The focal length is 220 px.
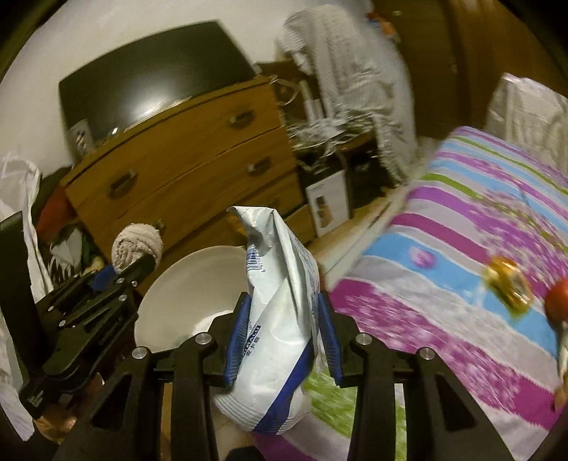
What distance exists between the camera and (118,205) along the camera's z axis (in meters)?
0.516

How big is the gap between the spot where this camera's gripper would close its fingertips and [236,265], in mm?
303

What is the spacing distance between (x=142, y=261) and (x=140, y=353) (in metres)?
0.132

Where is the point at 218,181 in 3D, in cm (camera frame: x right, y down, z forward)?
(-22.4, -21.3, 71.8)

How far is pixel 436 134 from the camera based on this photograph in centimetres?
180.0

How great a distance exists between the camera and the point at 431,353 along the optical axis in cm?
6.1

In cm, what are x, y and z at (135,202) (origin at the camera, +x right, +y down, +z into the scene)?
(-45.3, -12.3, 55.3)

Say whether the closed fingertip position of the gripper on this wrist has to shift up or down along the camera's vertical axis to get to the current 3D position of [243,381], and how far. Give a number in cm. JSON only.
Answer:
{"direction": "down", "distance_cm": 2.1}

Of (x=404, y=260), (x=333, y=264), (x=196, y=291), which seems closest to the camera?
(x=404, y=260)

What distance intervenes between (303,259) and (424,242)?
309 millimetres

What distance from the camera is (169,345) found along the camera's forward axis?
0.359m

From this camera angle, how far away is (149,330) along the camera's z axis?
12.62 inches

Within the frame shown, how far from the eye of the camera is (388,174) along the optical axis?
1.256 meters

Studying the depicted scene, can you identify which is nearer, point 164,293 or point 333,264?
point 164,293

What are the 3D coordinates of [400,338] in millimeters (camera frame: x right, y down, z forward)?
(145, 120, 224)

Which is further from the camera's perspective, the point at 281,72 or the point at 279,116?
the point at 281,72

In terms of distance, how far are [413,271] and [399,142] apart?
1311mm

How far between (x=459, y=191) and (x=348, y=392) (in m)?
0.508

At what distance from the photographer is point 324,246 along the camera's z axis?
1134 millimetres

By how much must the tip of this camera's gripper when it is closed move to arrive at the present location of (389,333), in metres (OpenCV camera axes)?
(0.132, 0.078, 0.104)

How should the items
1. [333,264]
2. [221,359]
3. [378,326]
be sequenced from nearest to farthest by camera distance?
[221,359], [378,326], [333,264]

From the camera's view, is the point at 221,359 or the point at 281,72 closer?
the point at 221,359

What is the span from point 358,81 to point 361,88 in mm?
55

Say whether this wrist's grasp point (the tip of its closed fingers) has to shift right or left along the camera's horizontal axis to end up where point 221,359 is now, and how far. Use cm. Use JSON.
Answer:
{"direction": "left", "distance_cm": 2.3}

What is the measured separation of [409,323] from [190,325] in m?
0.441

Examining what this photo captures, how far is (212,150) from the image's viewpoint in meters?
0.660

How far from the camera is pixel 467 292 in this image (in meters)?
0.235
